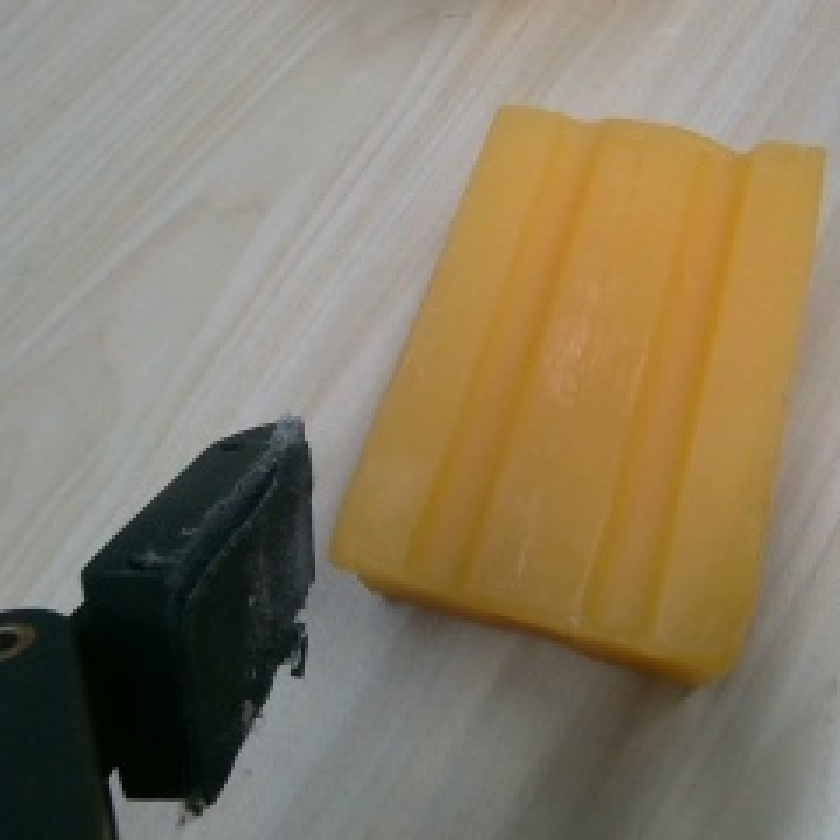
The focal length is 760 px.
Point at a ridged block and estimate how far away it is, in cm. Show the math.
Pixel: (586, 376)
Edges: (413, 316), (782, 425)
Size in the image = sqrt((782 - 413)^2 + (425 - 316)^2) = 385 px
Actual size ≈ 7.0 cm
Distance from the camera = focal length * actual size / size in the image = 760 * 7.0 / 385 = 13.8 cm
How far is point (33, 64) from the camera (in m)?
0.237
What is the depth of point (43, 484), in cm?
17.6
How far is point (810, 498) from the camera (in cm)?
15.6
